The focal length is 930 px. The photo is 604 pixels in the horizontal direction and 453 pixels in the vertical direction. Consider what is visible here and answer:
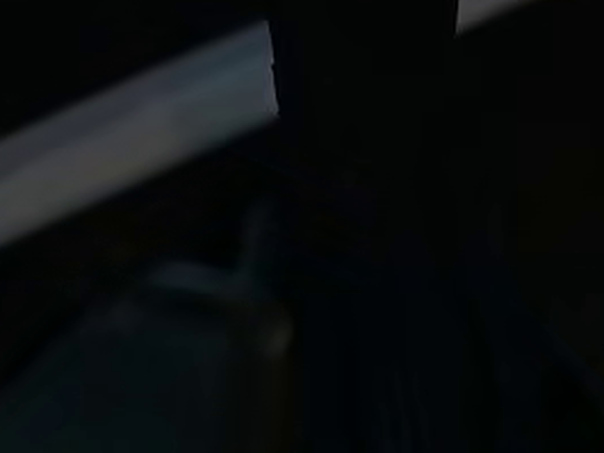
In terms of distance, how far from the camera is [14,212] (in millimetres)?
614

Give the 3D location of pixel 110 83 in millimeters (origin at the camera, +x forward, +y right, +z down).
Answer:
(603, -122, -92)

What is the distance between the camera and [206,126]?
0.590 metres

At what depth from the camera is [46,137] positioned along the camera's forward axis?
0.611 metres

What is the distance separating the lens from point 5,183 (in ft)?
2.016

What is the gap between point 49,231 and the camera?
0.616 metres

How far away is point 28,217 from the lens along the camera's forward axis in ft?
2.014

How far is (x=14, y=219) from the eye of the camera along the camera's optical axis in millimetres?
615

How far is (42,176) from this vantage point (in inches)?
24.07

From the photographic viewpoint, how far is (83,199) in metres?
0.609
